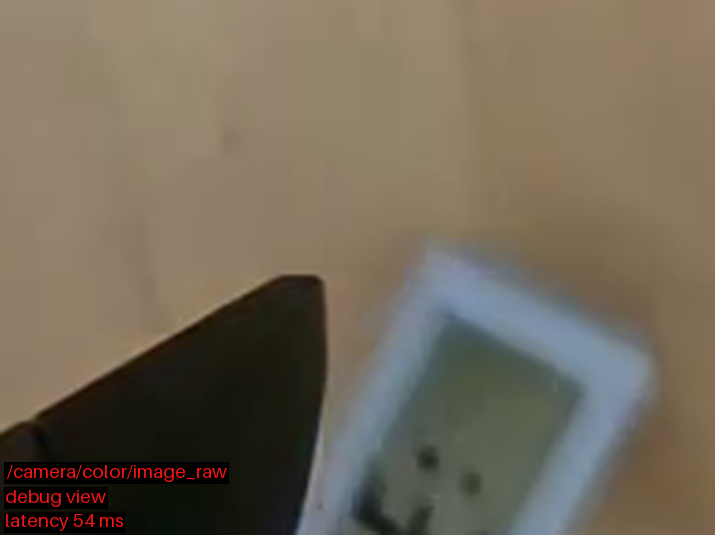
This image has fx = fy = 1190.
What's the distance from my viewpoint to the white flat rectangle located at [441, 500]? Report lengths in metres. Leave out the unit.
0.171

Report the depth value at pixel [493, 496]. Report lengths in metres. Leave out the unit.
0.170

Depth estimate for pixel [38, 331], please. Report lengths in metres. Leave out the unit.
0.185

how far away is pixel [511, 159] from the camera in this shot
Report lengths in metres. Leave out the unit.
0.174

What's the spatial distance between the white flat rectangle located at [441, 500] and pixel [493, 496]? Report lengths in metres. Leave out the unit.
0.007

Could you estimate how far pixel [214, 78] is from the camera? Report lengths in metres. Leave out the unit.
0.176

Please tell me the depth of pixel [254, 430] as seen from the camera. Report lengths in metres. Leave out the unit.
0.091

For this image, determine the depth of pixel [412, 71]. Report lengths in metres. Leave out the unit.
0.173

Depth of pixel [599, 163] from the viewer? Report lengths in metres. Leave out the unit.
0.173

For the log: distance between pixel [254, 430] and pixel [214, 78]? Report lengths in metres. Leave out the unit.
0.095

